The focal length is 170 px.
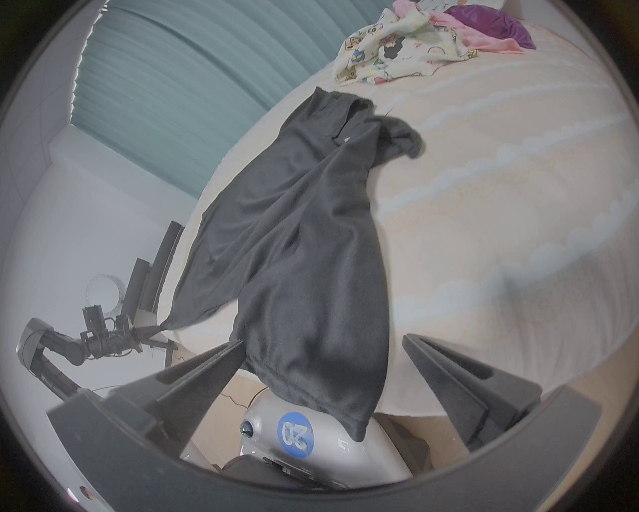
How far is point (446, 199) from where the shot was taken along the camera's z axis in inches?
3.77

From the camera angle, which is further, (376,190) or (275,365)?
(376,190)

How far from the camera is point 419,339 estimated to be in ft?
0.25

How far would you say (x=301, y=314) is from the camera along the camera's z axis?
112mm

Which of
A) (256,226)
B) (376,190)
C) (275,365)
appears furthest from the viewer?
(256,226)

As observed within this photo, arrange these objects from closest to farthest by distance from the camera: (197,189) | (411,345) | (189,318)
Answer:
(411,345) < (189,318) < (197,189)

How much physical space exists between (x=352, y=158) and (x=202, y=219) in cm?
59.1

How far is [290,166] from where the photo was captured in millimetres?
242

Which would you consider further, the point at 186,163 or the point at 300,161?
the point at 186,163

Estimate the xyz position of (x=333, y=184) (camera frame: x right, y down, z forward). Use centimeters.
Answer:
(1.2, -5.8, 13.1)

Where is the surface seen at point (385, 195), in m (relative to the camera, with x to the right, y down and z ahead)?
(0.053, -0.049, 0.128)

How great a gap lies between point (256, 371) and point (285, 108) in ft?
2.84

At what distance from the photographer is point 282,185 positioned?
23.0cm

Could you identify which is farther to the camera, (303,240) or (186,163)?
(186,163)

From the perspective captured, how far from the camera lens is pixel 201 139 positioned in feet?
4.65

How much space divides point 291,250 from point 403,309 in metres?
0.10

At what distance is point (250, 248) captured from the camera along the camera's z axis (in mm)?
204

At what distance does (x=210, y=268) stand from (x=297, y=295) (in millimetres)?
258

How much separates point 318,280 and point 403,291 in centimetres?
5.6

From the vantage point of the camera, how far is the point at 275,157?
30.6cm

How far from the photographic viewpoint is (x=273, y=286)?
138 mm

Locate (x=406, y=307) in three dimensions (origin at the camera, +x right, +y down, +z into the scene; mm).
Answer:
(50, 29, 90)

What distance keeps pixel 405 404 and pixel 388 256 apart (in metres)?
0.09
